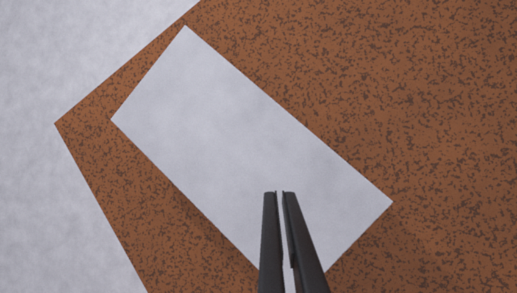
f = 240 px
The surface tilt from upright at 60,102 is 90 deg.
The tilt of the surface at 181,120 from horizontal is 0 deg.
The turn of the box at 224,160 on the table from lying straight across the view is 42 deg.
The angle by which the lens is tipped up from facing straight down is 11 deg.
